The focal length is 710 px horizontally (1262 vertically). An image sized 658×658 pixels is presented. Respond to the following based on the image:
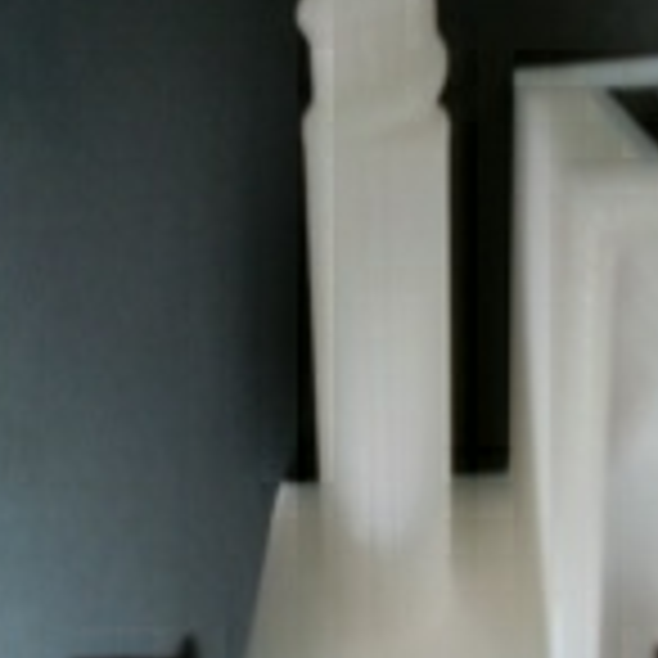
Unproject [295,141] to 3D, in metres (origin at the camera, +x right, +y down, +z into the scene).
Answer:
(-0.004, -0.013, 0.088)

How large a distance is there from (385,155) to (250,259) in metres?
0.029

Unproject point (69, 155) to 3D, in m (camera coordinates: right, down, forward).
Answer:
(-0.032, -0.012, 0.092)

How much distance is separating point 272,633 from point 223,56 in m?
0.039

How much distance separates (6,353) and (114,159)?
22mm

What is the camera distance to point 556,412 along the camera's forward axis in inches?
2.46

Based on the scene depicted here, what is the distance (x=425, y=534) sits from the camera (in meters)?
0.075

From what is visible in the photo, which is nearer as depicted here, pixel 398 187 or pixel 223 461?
pixel 398 187

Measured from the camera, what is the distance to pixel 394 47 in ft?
0.220

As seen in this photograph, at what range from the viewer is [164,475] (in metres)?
0.099

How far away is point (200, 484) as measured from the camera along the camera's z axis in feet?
0.324

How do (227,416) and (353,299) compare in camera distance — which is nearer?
(353,299)

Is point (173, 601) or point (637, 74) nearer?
point (637, 74)

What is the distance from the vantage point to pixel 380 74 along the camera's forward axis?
0.220ft

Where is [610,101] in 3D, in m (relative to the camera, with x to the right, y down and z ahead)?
(0.030, -0.014, 0.074)

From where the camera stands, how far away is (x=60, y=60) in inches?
3.52

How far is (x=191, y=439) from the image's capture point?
0.320 ft

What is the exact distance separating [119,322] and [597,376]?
6.2 centimetres

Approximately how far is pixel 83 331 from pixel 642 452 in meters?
0.073

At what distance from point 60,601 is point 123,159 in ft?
0.126

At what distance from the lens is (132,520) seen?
0.331ft
